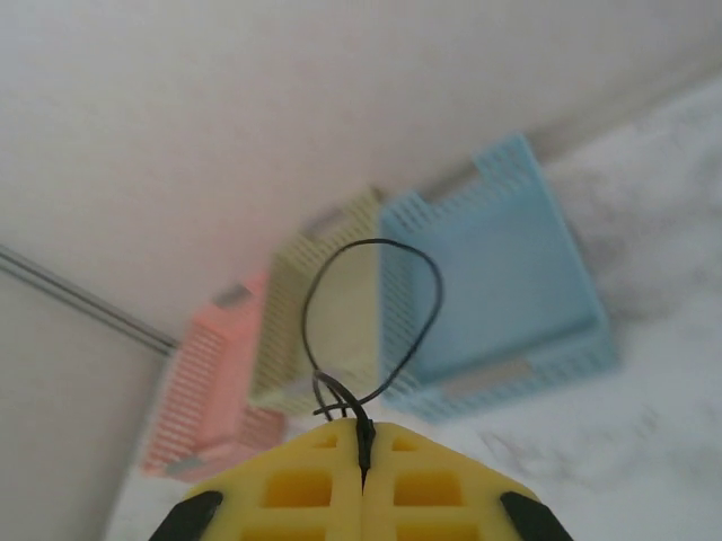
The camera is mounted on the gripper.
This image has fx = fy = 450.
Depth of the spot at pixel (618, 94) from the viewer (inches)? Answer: 21.2
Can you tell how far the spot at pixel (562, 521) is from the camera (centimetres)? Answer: 34.7
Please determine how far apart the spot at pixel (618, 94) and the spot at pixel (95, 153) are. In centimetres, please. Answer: 69.9
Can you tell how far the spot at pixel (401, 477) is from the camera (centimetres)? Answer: 7.1
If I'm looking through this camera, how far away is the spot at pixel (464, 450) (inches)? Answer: 16.9
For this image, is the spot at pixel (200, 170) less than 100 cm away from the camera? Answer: yes
